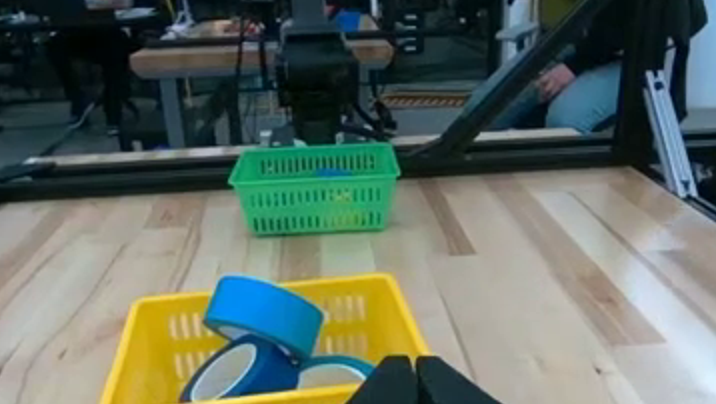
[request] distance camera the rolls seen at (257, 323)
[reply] 318 millimetres
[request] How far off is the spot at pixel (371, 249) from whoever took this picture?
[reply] 569 millimetres
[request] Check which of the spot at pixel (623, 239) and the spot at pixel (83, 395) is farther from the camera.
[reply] the spot at pixel (623, 239)
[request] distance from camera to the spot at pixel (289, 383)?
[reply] 322 millimetres
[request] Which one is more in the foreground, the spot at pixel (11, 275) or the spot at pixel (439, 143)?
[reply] the spot at pixel (11, 275)
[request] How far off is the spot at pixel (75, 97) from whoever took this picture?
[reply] 4350 millimetres
